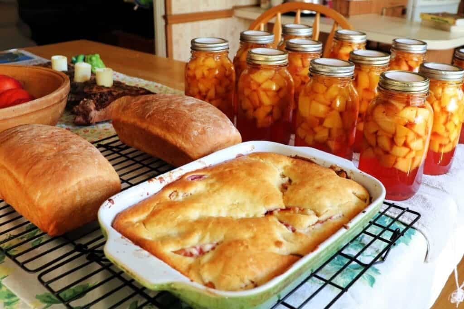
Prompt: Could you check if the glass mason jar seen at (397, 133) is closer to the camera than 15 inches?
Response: no

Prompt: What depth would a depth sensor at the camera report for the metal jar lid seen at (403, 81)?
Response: 35.2 inches from the camera.

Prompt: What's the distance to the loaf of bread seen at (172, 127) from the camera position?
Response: About 39.0 inches from the camera.

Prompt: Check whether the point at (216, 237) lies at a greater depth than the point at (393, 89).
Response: no

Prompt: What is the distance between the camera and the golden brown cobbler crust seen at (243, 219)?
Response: I'd say 31.4 inches.

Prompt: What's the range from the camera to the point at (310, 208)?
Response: 32.6 inches or so.

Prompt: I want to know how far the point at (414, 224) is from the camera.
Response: It's 35.9 inches away.

